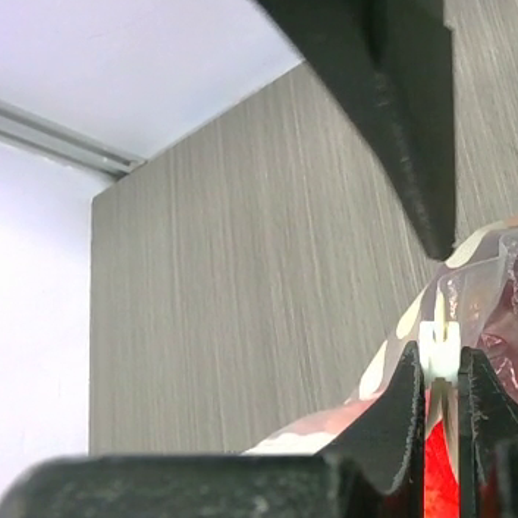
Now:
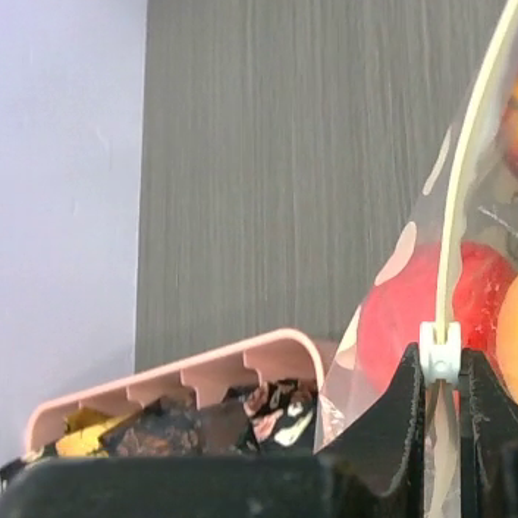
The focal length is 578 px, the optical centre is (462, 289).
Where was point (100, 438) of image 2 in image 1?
out of view
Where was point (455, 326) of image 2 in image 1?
moved
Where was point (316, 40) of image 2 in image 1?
[229, 266]
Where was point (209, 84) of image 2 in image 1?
[144, 308]
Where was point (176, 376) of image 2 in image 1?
out of view
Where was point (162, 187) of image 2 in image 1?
[107, 404]
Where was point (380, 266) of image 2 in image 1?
hidden
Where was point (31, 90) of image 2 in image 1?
out of view
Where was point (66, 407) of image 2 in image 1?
out of view
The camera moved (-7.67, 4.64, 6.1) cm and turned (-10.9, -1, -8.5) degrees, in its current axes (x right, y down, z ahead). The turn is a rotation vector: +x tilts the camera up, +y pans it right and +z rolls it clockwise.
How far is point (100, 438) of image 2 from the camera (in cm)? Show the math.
In image 1: out of view, so can't triangulate
Estimated depth ≈ 37.3 cm
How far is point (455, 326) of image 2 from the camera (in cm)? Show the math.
In image 1: it moved, so can't triangulate
Estimated depth ≈ 13.2 cm
